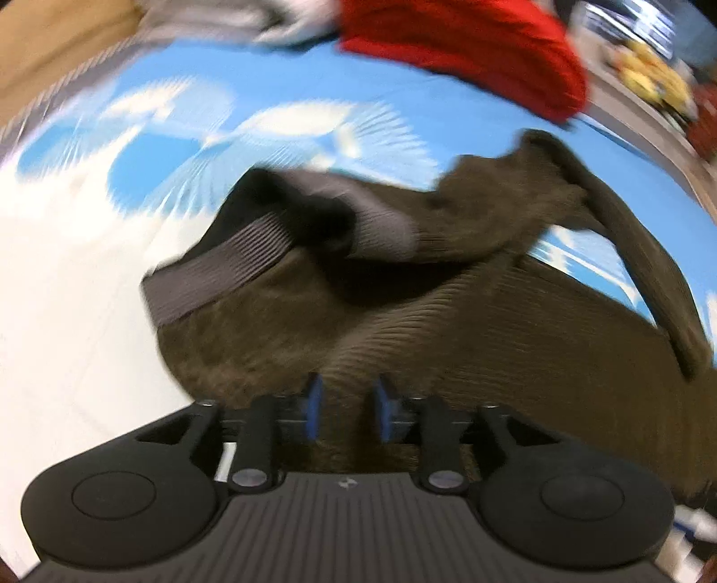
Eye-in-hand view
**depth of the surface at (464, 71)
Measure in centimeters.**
55.9 centimeters

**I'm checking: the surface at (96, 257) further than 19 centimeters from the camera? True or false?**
True

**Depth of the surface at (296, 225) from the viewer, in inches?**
10.5 inches

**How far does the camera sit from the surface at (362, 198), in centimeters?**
22.1 centimeters

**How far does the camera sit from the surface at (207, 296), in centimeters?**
23.8 centimeters

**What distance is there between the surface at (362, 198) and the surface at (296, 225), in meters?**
0.071 meters

